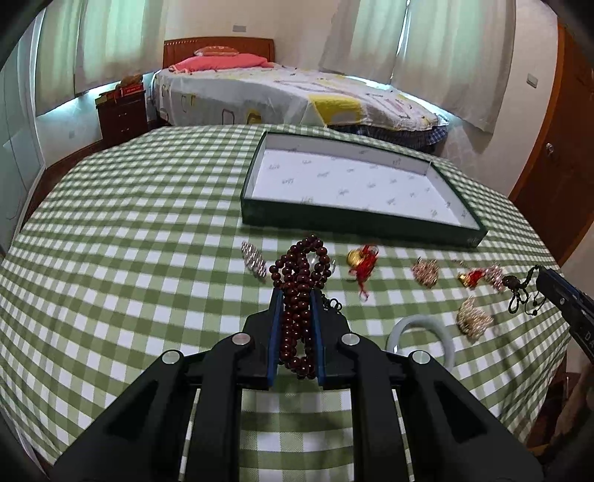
Relative to the camera, the spot at pixel [356, 102] sits at a depth of 24 inches.
From where the picture was taken, the spot at pixel [266, 45] is about 80 inches away.
The z-distance from the camera to the spot at pixel [466, 318] is 7 inches.
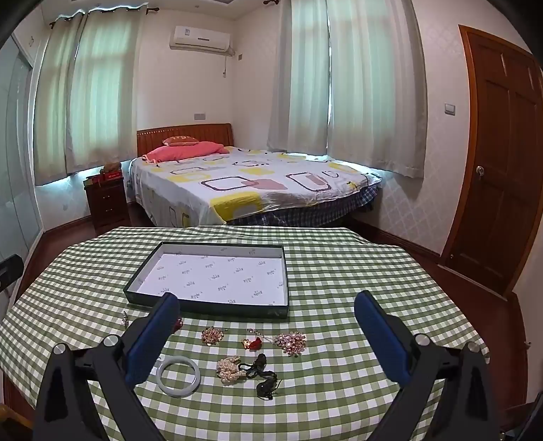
Relative to the camera, the spot at pixel [225, 78] sits at a depth of 104 inches.
From where the picture was taken, the spot at pixel [377, 69] is about 50 inches away.
The z-distance from the camera to the spot at pixel [92, 314] is 12 inches.
